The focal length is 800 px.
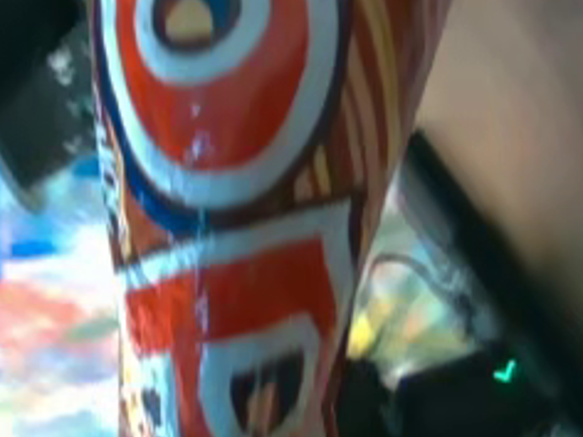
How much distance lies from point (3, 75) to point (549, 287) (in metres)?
0.342

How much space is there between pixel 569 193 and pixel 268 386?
34.0cm

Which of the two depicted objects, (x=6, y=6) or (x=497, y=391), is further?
(x=497, y=391)

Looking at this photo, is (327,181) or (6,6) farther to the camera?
(6,6)

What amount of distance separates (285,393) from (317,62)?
0.094 feet

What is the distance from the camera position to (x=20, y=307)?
1.111 metres

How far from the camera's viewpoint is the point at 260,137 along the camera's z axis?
0.069 meters

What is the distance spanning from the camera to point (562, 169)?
1.264 ft

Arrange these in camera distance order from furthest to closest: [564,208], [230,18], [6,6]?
[564,208] → [6,6] → [230,18]

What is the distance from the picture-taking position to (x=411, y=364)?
0.507m

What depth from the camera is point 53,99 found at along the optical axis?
1.701 feet

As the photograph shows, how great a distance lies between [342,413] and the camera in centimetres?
46.2

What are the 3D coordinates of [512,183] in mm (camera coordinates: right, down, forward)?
(113, -17, 446)

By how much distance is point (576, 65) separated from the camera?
33.8cm

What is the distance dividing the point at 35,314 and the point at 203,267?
3.693 feet

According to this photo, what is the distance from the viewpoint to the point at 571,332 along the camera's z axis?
437 mm

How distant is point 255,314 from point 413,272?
50.6cm

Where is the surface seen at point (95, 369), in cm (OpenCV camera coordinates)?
(-30.3, 23.2, 119.4)

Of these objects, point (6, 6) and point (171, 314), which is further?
point (6, 6)

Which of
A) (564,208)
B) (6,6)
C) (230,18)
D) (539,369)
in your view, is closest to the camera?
(230,18)

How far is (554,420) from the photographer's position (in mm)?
441

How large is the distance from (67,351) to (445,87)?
0.844 meters

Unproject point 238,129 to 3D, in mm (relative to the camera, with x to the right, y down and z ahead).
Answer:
(-5, -7, 68)
